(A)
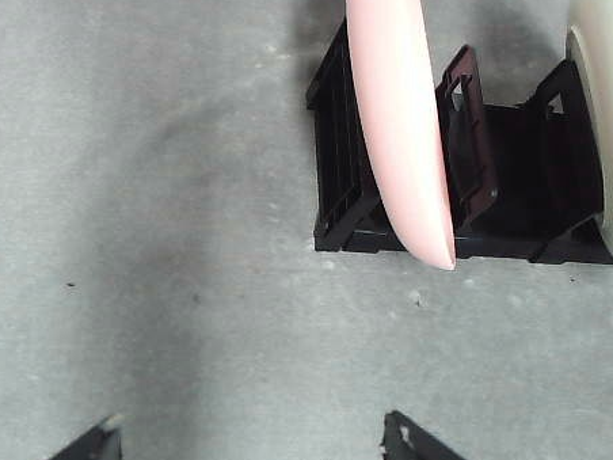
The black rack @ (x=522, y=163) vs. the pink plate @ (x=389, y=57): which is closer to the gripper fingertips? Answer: pink plate
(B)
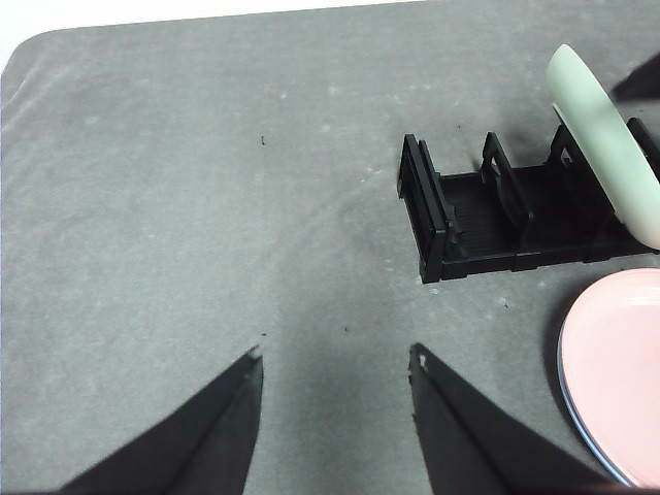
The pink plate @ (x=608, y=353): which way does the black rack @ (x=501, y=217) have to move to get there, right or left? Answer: right
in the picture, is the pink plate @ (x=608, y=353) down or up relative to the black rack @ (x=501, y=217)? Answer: down
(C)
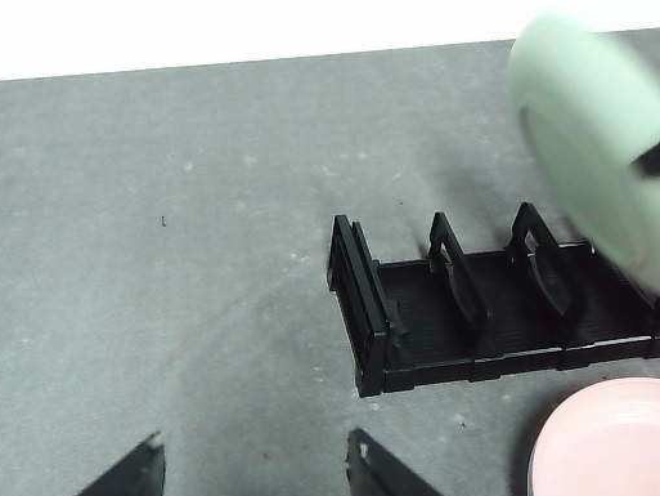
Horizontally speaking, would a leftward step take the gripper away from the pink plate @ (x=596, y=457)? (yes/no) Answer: Yes.
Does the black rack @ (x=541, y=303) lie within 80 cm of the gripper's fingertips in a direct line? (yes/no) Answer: Yes.
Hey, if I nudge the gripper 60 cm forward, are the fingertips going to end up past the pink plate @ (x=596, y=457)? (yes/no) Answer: Yes.
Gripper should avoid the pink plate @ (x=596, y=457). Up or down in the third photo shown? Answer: up
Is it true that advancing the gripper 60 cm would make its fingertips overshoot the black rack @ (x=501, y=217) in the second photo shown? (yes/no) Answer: Yes.
